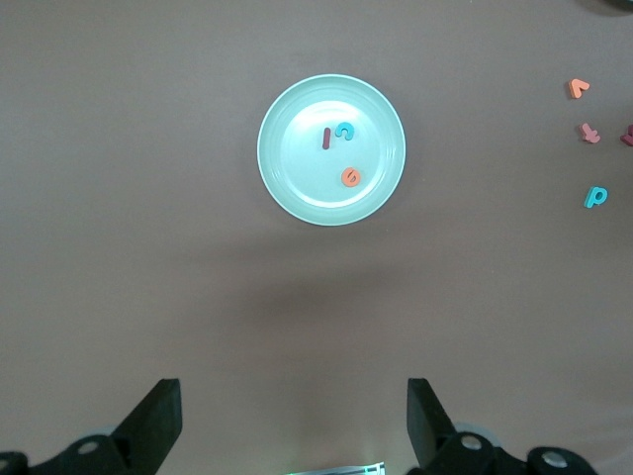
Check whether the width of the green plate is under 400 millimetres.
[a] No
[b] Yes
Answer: b
